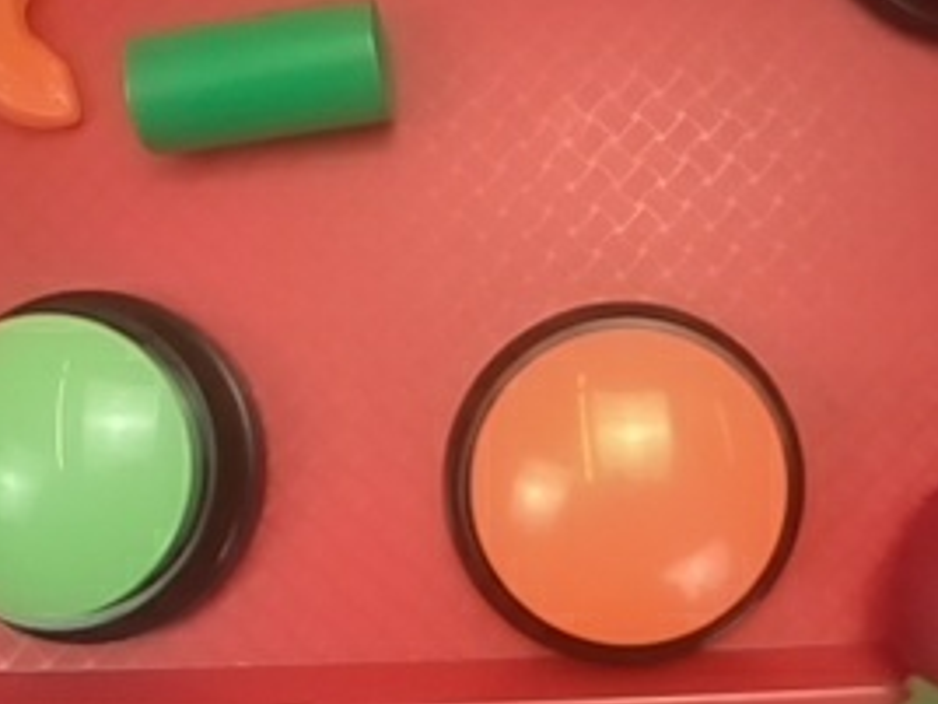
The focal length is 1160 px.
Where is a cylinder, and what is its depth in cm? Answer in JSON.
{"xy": [253, 71], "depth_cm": 27.3}
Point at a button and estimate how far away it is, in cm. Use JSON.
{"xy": [57, 471], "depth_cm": 25.9}
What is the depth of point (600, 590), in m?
0.265
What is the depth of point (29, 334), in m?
0.260
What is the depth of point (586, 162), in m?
0.298
